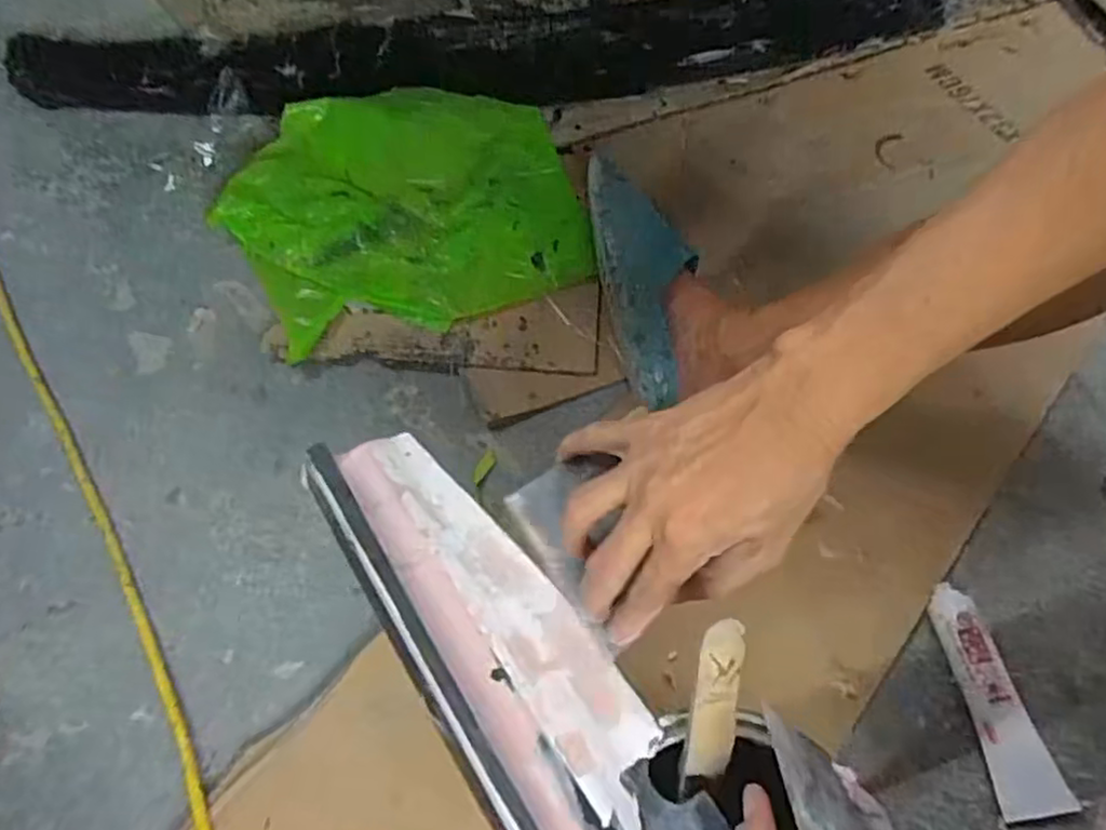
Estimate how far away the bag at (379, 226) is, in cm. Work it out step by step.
Opposite edges: (208, 219), (554, 141)
Actual span ≈ 38.1 cm
Span in pixels = √((554 − 208)² + (219 − 141)²) = 355 px
Focal length ≈ 720 px
Depth = focal length × actual span ÷ span in pixels = 720 × 38.1 ÷ 355 = 77.3 cm
